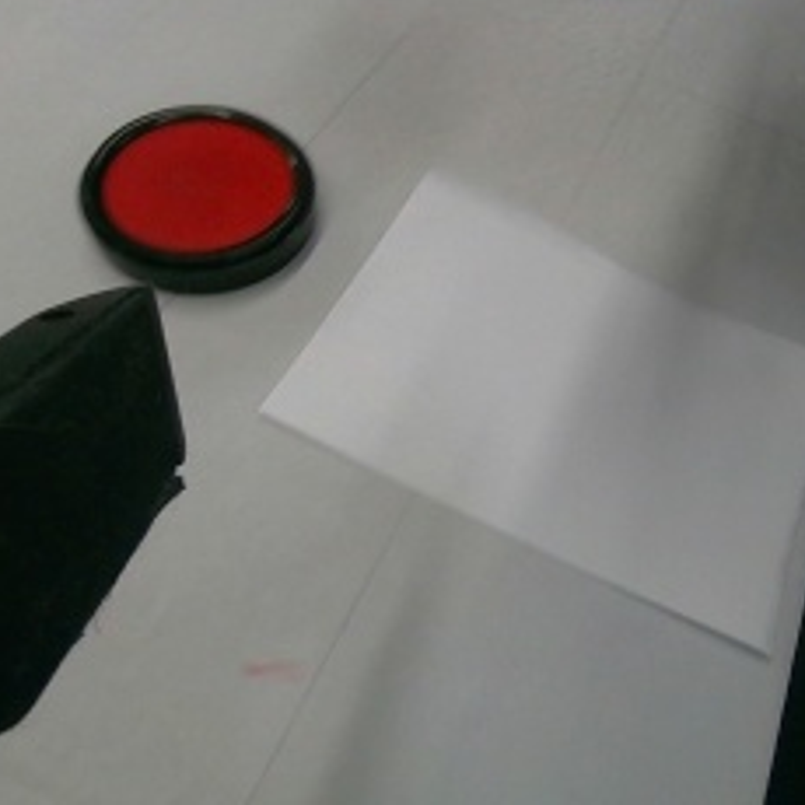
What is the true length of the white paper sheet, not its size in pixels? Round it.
Approx. 0.15 meters.
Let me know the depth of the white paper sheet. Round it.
Approx. 0.22 meters.
